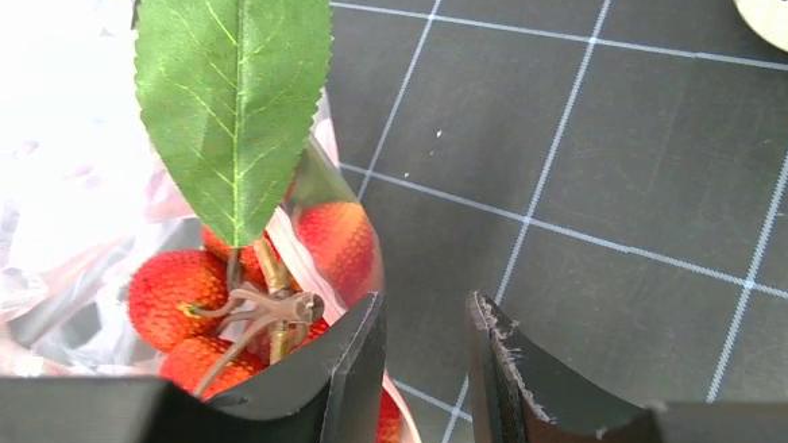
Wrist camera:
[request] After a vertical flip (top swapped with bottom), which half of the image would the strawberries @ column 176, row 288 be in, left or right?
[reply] Left.
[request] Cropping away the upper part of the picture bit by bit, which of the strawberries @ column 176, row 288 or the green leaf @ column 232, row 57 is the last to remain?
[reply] The strawberries.
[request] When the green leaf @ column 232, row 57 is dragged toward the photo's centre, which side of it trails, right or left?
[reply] Left.
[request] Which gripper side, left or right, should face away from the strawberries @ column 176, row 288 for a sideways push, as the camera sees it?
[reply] Right.
